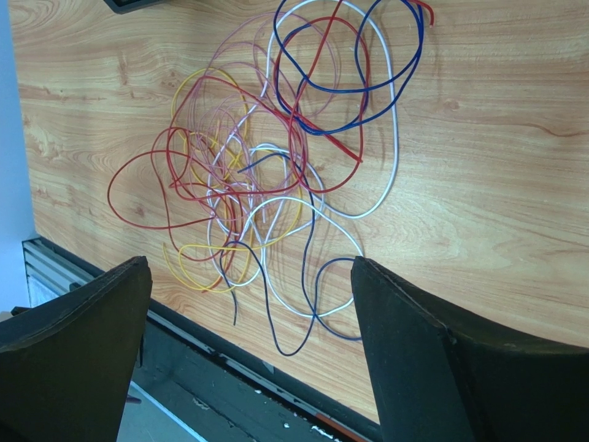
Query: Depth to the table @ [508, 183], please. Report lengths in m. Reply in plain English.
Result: The distance between the lens and the table @ [508, 183] is 0.254 metres.
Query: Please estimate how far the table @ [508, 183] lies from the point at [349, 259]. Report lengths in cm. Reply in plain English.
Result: Straight-line distance, the table @ [508, 183] to the point at [349, 259]: 12.5 centimetres.
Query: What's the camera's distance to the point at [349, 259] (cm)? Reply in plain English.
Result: Seen from the camera, the point at [349, 259] lies at a depth of 32.8 centimetres.
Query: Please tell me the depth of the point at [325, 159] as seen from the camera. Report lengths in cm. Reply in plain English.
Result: Seen from the camera, the point at [325, 159] lies at a depth of 32.1 centimetres.
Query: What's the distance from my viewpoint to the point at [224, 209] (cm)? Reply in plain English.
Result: Relative to the camera, the point at [224, 209] sits at a depth of 39.6 centimetres.
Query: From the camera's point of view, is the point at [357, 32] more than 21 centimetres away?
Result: Yes.
